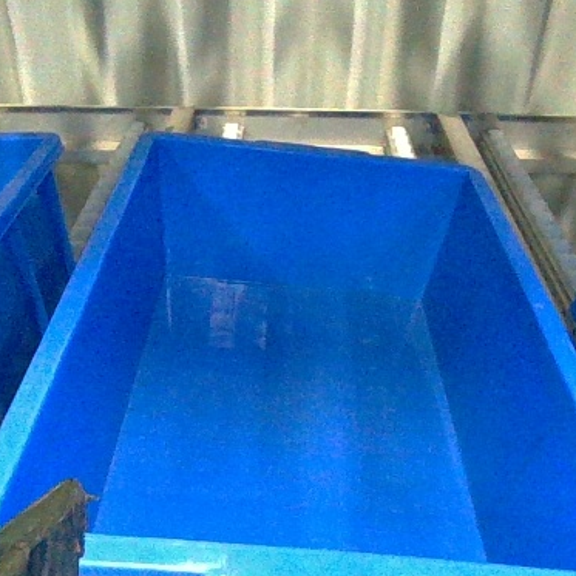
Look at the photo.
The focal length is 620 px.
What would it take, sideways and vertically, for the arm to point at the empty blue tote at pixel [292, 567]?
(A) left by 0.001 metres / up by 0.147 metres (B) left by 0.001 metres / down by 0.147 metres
B
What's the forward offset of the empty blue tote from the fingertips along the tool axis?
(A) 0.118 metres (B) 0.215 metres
A
